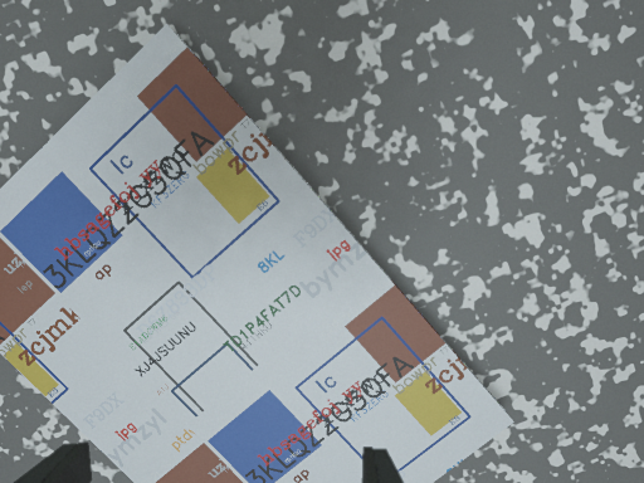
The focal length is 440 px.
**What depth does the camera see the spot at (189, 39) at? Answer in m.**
The spot at (189, 39) sits about 0.173 m away.

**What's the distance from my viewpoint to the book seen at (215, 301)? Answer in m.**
Approximately 0.180 m.

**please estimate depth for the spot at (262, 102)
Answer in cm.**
The spot at (262, 102) sits about 17.7 cm away.

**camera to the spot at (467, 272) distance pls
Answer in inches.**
The spot at (467, 272) sits about 7.4 in away.

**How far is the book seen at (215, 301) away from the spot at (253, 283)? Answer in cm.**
About 1.7 cm, straight-line.

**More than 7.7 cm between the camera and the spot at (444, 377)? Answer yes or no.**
Yes.

